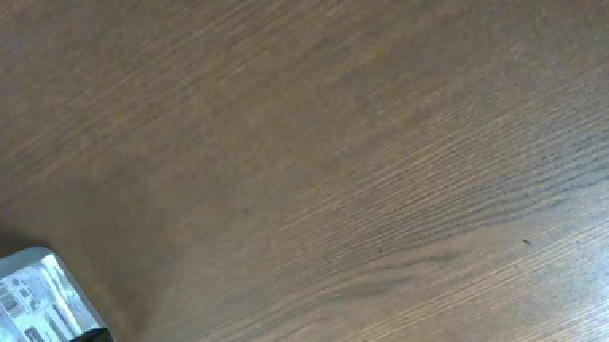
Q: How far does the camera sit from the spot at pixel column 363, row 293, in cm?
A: 33.9 centimetres
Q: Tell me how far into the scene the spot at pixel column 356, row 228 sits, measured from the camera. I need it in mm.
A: 331 millimetres
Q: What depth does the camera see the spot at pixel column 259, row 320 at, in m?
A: 0.359 metres
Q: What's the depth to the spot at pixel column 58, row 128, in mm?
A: 362 millimetres
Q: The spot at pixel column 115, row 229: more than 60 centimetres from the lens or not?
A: No
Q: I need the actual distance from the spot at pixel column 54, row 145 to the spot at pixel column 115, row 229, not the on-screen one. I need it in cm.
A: 6.9 centimetres
